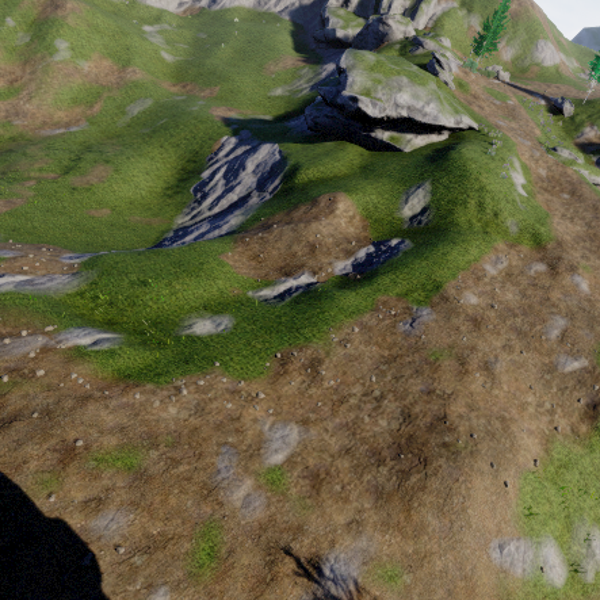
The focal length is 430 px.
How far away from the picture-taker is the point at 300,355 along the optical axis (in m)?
20.6

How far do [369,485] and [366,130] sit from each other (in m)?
32.3

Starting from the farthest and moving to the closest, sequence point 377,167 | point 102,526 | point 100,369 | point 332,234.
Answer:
point 377,167 > point 332,234 > point 100,369 > point 102,526

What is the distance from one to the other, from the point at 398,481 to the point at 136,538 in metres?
8.92

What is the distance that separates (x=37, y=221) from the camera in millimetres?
34622

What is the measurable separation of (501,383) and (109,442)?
16.6 meters

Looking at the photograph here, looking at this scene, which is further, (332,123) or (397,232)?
(332,123)

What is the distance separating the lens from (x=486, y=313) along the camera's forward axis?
2297 centimetres

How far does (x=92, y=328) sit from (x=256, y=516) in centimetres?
1208

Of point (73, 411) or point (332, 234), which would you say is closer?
point (73, 411)

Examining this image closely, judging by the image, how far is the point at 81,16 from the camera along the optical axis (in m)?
57.8

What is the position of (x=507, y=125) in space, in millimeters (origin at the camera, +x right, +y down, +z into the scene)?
(21087, -17697, 41542)

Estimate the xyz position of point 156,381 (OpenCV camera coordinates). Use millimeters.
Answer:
(-5762, 3314, 18559)

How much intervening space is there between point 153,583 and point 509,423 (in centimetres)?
1431

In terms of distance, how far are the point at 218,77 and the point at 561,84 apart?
49182 mm

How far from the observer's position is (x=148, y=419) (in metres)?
16.8

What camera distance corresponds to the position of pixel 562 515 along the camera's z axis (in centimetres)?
1709

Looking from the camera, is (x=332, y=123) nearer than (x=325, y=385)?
No

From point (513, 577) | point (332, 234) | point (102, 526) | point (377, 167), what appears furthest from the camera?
point (377, 167)

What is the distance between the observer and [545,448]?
18.1 meters

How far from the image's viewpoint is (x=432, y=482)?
52.3 feet

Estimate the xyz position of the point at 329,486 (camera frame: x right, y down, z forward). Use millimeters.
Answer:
(1179, 6849, 16039)

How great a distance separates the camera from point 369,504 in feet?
51.4
